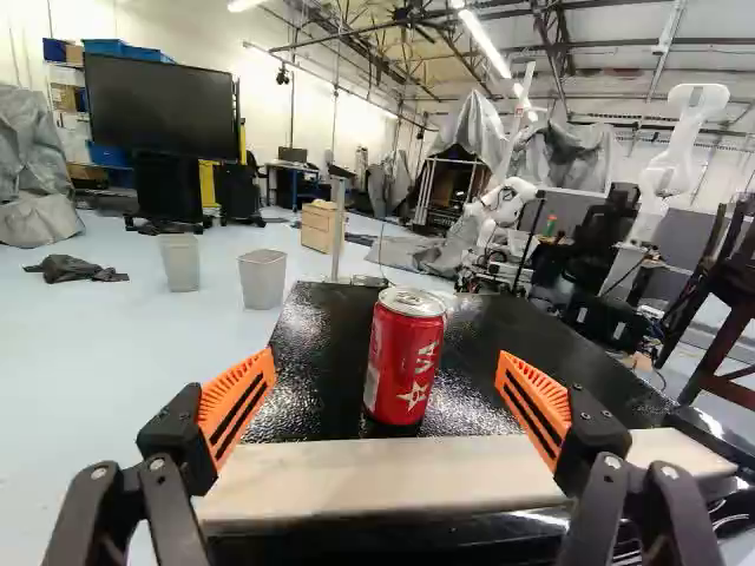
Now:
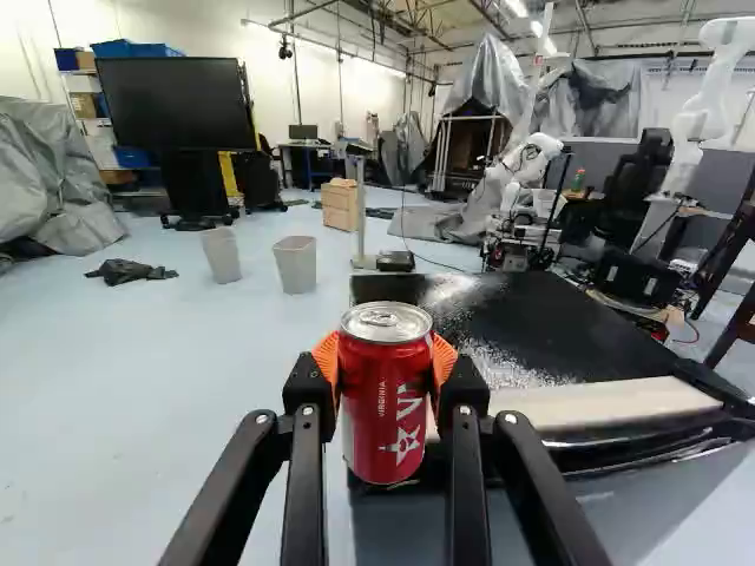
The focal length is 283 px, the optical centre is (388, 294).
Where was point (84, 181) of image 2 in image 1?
[46, 171]
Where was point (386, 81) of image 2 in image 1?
[378, 120]
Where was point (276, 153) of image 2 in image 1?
[263, 171]
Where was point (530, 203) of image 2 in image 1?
[505, 242]
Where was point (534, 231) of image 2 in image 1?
[508, 269]
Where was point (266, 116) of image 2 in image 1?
[257, 135]
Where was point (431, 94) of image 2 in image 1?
[419, 137]
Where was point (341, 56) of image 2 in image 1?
[337, 90]
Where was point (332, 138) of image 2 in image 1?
[321, 165]
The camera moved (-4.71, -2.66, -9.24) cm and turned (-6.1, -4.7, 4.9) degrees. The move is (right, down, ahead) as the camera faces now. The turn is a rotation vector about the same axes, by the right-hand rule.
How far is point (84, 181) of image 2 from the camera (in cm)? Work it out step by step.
Same point in image 1: (46, 171)
Lens distortion: too large to triangulate
Estimated depth ≈ 289.3 cm
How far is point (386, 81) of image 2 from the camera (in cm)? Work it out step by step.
Same point in image 1: (378, 120)
Lens distortion: small
Without the rotation = (378, 120) rotated by (6.1, 4.7, -4.9) degrees = (384, 76)
Shift in y = 76 - 81 = -5 px, too small to triangulate
Estimated depth ≈ 770.4 cm
